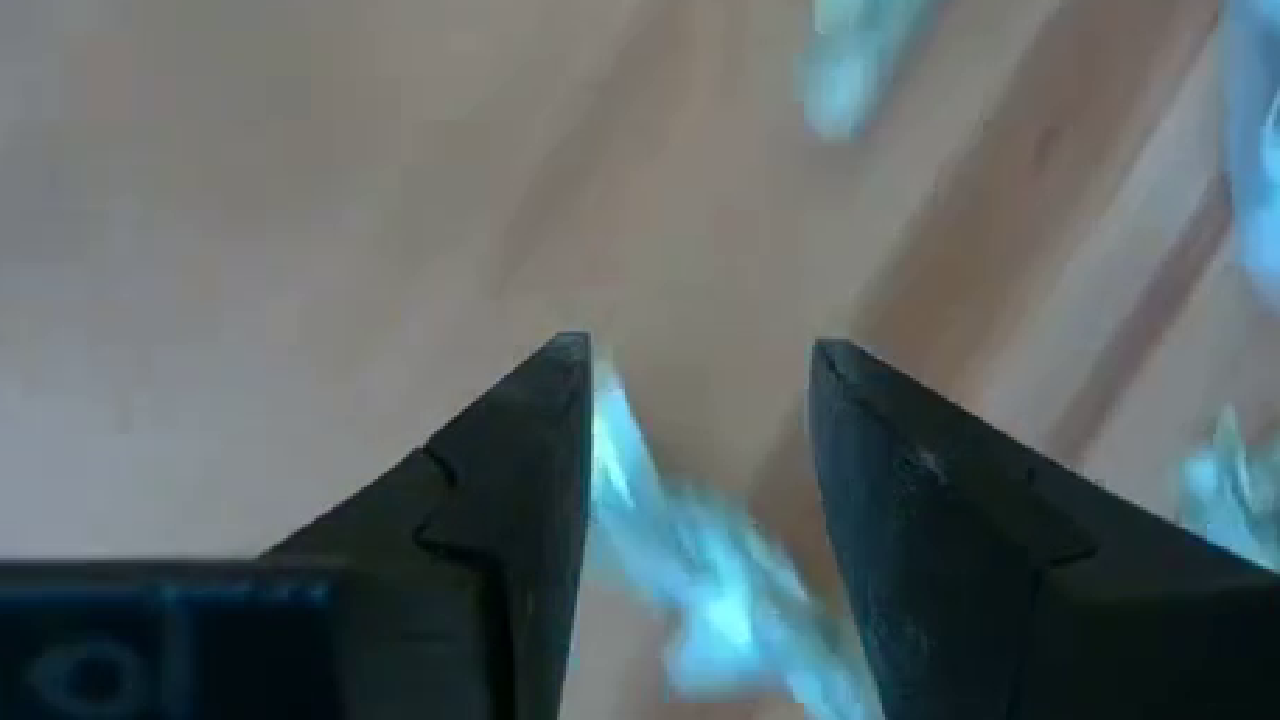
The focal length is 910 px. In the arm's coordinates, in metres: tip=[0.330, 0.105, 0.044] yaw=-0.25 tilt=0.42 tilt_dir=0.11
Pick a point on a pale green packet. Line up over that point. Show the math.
Pale green packet: at (682, 542)
Where the gripper would land: (584, 293)
Offset right in the picture ≈ 0.018 m
Offset up in the picture ≈ -0.049 m
Picture right, in the arm's axes = (cos(yaw), sin(yaw)) = (cos(-0.25), sin(-0.25)) = (0.969, -0.247)
Picture up, in the arm's axes = (-sin(yaw), cos(yaw)) = (0.247, 0.969)
Move = offset right · picture right + offset up · picture up = 0.018 · (0.969, -0.247) + (-0.049) · (0.247, 0.969) = (0.005, -0.052) m
New position = tip + move = (0.330, 0.105) + (0.005, -0.052) = (0.335, 0.053) m
Distance to move = √(0.005² + (-0.052)²) = 0.052 m
Lined up already (within 0.02 m)? 0.052 ≥ 0.02, so no
